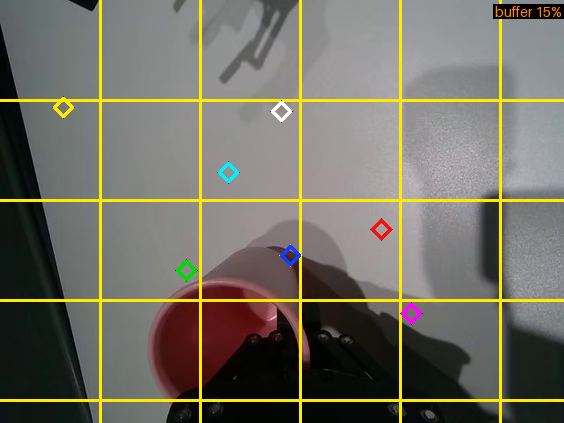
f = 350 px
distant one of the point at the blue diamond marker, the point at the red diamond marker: The point at the blue diamond marker.
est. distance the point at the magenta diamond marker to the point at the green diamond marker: 0.171 m.
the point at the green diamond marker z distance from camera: 0.275 m.
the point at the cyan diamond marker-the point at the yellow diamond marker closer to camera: The point at the cyan diamond marker.
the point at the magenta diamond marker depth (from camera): 0.186 m.
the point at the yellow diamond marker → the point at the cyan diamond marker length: 0.242 m.
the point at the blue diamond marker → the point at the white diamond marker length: 0.094 m.
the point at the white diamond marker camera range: 0.226 m.
